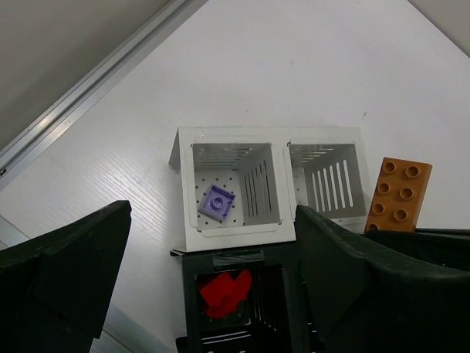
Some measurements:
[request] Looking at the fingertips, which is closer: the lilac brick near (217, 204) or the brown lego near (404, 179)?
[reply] the brown lego
